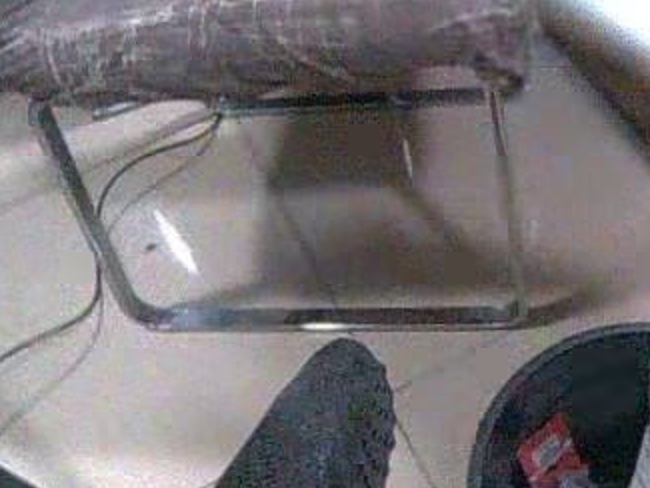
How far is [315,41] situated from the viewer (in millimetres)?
588

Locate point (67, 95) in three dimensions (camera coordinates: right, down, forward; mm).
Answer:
(-195, -113, 674)

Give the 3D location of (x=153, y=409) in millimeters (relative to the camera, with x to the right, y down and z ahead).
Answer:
(-181, 178, 891)

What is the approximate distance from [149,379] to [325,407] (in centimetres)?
86.5

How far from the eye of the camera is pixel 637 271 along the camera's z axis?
0.846 m

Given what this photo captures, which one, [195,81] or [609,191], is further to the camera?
[609,191]

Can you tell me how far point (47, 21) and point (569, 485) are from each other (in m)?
0.527

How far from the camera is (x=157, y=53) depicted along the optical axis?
24.37 inches

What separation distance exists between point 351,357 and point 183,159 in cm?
102.1

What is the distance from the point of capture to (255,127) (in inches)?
43.19

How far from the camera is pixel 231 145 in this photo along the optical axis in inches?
42.83

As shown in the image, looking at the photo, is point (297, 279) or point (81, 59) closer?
point (81, 59)

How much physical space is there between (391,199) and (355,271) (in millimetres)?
107

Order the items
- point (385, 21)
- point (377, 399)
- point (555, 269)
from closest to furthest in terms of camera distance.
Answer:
point (377, 399), point (385, 21), point (555, 269)

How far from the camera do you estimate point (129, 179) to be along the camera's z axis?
3.602ft

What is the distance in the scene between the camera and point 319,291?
3.033 feet

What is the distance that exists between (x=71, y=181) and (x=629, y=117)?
64.2 cm

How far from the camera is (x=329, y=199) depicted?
998 mm

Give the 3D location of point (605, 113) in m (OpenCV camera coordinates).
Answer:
(0.350, -0.165, 0.988)

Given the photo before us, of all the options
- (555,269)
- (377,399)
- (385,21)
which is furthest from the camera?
(555,269)

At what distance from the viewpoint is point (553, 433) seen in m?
0.609

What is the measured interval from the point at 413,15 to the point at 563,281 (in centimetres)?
41.0

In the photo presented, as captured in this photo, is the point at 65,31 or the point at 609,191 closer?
the point at 65,31
